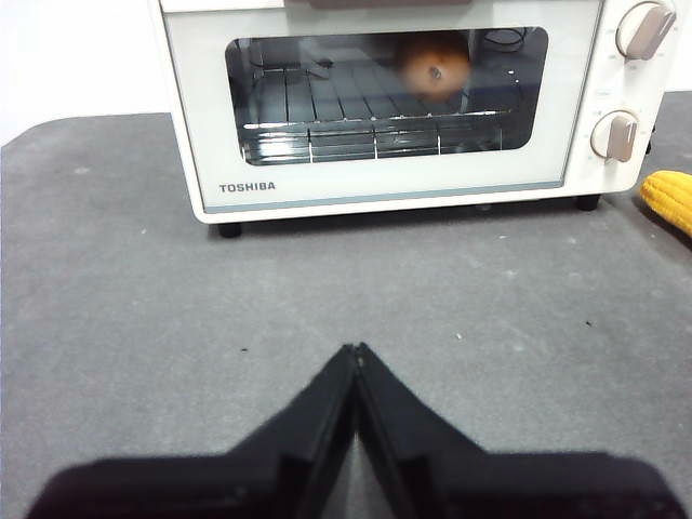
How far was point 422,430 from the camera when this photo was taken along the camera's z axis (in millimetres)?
85

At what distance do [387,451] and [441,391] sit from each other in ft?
0.645

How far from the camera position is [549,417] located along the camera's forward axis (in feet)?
0.828

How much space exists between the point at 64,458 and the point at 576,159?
392mm

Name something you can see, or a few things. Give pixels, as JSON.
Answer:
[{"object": "wire rack", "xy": [368, 123]}]

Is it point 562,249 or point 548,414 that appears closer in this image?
point 548,414

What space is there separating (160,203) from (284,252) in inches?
6.15

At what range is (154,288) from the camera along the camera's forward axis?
1.154ft

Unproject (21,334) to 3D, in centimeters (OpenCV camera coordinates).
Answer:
(-21.1, 4.7, 31.3)

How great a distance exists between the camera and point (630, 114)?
0.371m

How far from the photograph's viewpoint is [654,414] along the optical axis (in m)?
0.253

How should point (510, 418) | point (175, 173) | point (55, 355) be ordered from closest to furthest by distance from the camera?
point (510, 418), point (55, 355), point (175, 173)

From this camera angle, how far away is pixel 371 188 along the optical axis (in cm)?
38.5

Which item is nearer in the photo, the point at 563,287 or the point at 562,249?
the point at 563,287

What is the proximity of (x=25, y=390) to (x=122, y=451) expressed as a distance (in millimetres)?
80

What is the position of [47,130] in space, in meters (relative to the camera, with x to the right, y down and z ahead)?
(-0.412, -0.175, 0.662)

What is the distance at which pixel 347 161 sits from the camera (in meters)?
0.371

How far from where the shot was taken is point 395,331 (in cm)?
30.8
